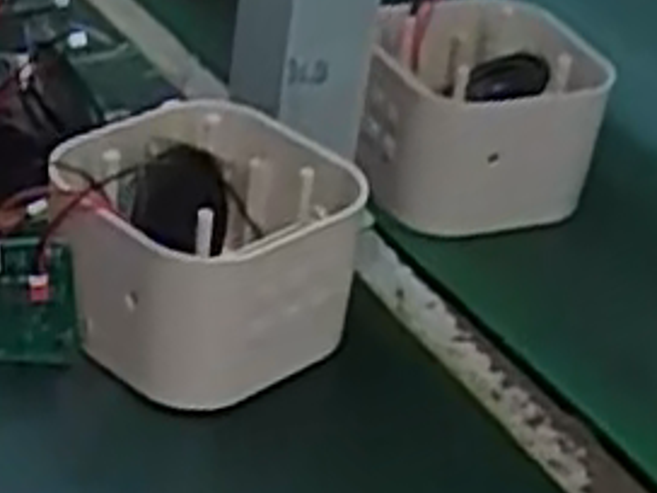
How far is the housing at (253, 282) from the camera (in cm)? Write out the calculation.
Opposite edges: (51, 210), (367, 210)
Real span ~ 10.7 cm
Apparent span = 367 - 51 = 316 px
Focal length ~ 1530 px
Distance = focal length * real span / apparent span = 1530 * 10.7 / 316 = 51.8 cm
